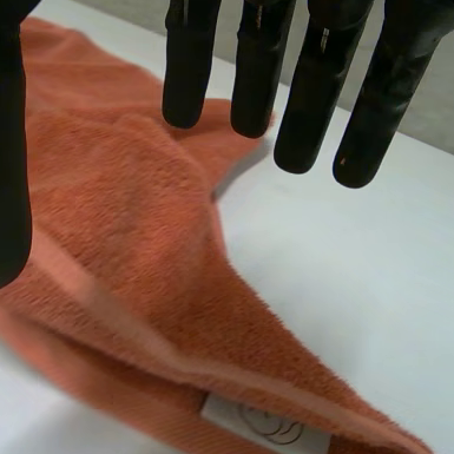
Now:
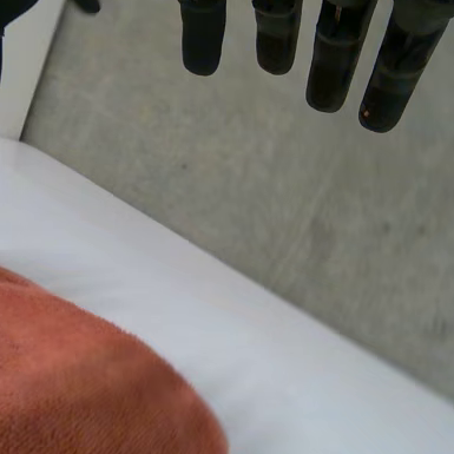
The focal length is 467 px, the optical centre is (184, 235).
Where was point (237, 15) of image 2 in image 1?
out of view
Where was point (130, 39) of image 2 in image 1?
out of view
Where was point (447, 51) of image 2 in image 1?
out of view
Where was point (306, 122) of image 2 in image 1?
out of view
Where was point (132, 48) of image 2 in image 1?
out of view
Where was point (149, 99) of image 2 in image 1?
out of view
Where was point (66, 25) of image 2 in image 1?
out of view
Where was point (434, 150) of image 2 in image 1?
out of view
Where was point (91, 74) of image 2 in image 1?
out of view
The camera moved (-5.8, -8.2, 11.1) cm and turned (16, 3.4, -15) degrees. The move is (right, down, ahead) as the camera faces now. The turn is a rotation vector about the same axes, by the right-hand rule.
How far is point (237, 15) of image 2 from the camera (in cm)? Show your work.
Same point in image 1: out of view, so can't triangulate
Depth by eye ≈ 71.3 cm
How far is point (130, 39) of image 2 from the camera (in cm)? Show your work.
Same point in image 1: out of view, so can't triangulate
Depth by eye ≈ 82.9 cm
